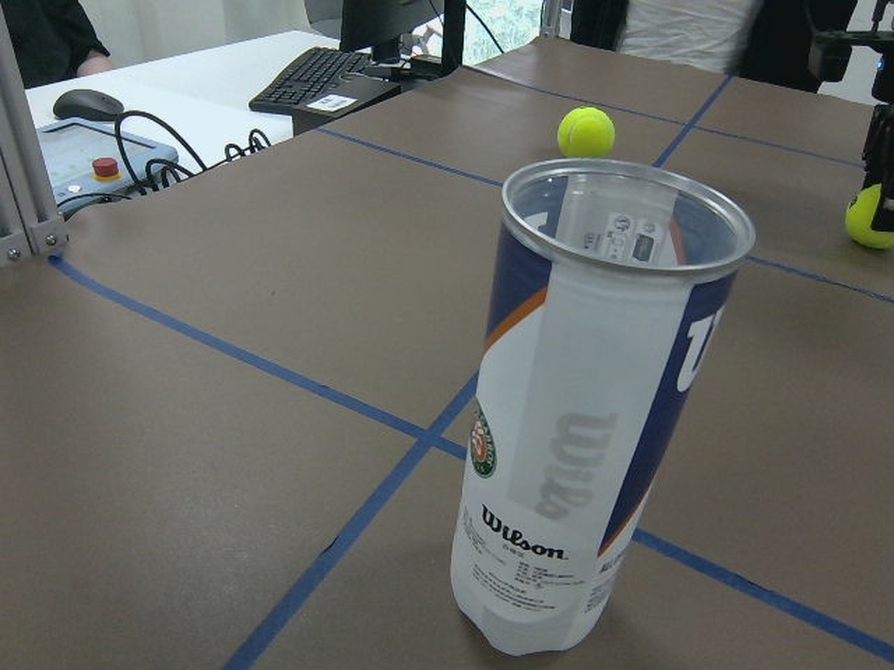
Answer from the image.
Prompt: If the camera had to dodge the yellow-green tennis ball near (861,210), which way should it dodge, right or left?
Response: left

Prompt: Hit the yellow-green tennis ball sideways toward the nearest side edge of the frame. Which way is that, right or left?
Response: right

